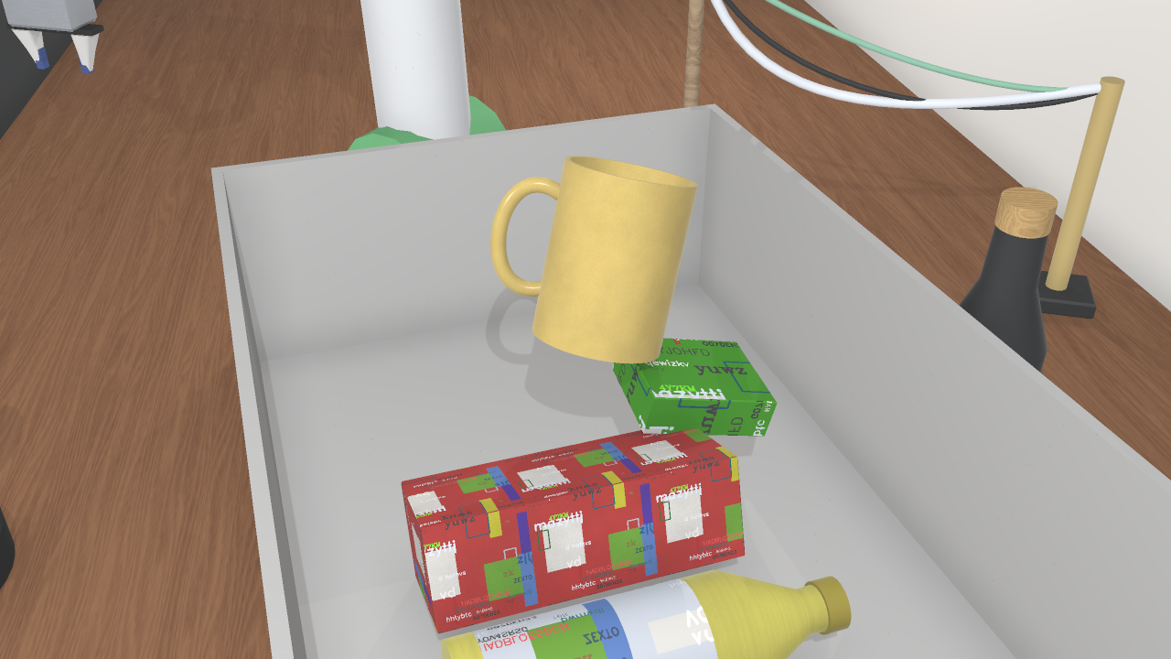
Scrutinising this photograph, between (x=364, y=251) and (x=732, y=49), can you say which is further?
(x=732, y=49)

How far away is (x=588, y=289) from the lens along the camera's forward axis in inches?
25.53

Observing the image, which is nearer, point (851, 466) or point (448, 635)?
point (448, 635)

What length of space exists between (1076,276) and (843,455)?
0.346m

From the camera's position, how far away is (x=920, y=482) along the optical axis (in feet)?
2.236

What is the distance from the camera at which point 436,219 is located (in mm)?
854

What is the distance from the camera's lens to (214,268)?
3.284 ft

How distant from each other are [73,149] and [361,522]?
754mm

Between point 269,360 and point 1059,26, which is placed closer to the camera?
point 269,360

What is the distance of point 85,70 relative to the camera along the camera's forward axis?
1148mm

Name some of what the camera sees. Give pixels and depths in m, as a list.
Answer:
- bottle (671, 622): 0.553 m
- box (571, 523): 0.612 m

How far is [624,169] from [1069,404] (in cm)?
30.8

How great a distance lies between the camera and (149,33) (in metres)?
1.587

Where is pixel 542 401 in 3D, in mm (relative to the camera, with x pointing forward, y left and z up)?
(825, 33, -55)

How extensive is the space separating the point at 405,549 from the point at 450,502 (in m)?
0.095

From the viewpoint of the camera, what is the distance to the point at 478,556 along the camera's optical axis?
1.963ft

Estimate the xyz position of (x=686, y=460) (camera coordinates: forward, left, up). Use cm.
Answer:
(63.9, -6.0, -7.8)

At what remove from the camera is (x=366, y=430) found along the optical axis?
0.794 m
